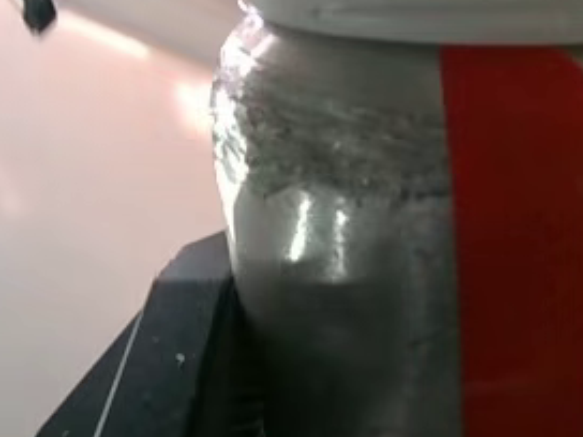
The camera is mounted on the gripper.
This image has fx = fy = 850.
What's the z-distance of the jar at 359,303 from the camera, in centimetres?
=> 6.6 centimetres
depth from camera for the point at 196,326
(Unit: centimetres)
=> 7.4 centimetres
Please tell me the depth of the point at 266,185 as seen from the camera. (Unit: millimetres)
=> 69 millimetres
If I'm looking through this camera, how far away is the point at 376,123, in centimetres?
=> 6.2 centimetres
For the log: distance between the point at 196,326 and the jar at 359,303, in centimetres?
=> 1.6 centimetres
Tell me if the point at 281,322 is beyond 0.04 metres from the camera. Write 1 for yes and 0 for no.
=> 1
